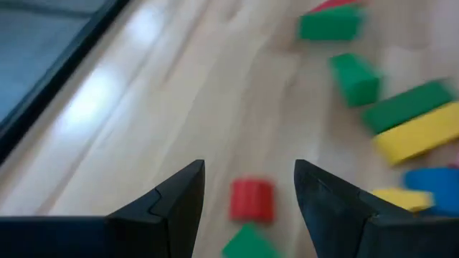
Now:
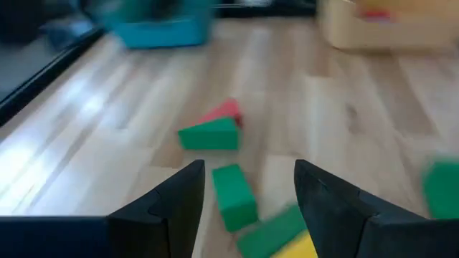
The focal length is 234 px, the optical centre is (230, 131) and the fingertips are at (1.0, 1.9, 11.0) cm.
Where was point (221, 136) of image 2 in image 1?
[339, 25]
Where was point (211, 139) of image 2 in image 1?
[330, 27]
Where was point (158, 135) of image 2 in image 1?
[271, 22]
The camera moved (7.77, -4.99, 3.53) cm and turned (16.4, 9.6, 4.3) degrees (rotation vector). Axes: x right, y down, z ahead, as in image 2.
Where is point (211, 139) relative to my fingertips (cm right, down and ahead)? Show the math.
In image 1: (330, 27)
Lens distortion: small
Corrected for the turn = (330, 27) rotated by (-16.4, -9.6, -4.3) degrees = (276, 98)
Shift in x = 276 - 211 = 65 px
Pixels from centre = 276 - 230 = 46 px
Depth = (focal length × move right - pixels from centre × move ahead) / shift = (234 × 7.77 - 46 × 3.53) / 65 = (1818.18 - 162.38) / 65 = 1655.8 / 65 = 25.5 cm
Right of the camera = (x - centre x) × depth / focal length = (211 - 230) × 25.5 / 234 = -2.1 cm
Down from the camera = (y - centre y) × depth / focal length = (139 - 131) × 25.5 / 234 = 0.9 cm
From the fingertips = (right, down, depth) - fingertips = (-2.1, 0.9, 25.5) - (1.0, 1.9, 11.0) = (-3.1, -1.0, 14.5) cm
Between the fingers? no
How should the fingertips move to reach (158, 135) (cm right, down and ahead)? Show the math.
In image 1: (271, 22)
Lens distortion: small
Corrected for the turn = (271, 22) rotated by (-16.4, -9.6, -4.3) degrees = (224, 96)
Shift in x = 224 - 158 = 66 px
Pixels from centre = 224 - 230 = -6 px
Depth = (focal length × move right - pixels from centre × move ahead) / shift = (234 × 7.77 - (-6) × 3.53) / 66 = (1818.18 - (-21.18)) / 66 = 1839.36 / 66 = 27.9 cm
Right of the camera ≈ -8.7 cm
Down from the camera ≈ 0.6 cm
From the fingertips = (right, down, depth) - fingertips = (-8.7, 0.6, 27.9) - (1.0, 1.9, 11.0) = (-9.7, -1.3, 16.9) cm
Between the fingers? no
